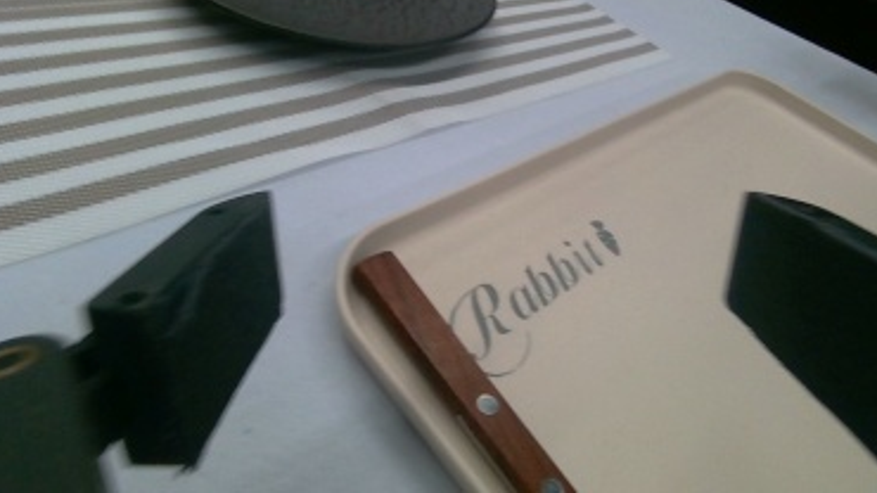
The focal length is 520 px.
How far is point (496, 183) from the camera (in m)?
0.23
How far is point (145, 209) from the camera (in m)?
0.18
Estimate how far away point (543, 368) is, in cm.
17.4
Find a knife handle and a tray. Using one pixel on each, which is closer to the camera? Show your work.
Knife handle: at (458, 366), depth ~ 15.4 cm
Tray: at (709, 162), depth ~ 29.9 cm
Compare the depths: 15.4 < 29.9
Closer: knife handle
